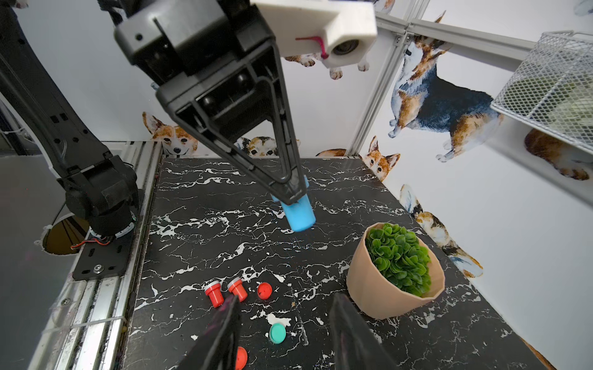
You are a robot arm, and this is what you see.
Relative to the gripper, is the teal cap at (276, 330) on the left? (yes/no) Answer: yes
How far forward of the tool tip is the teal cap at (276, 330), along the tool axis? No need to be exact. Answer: Around 140 mm to go.
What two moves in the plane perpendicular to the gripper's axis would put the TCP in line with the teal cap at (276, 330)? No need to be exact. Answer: Shift 20 mm left and 254 mm down.
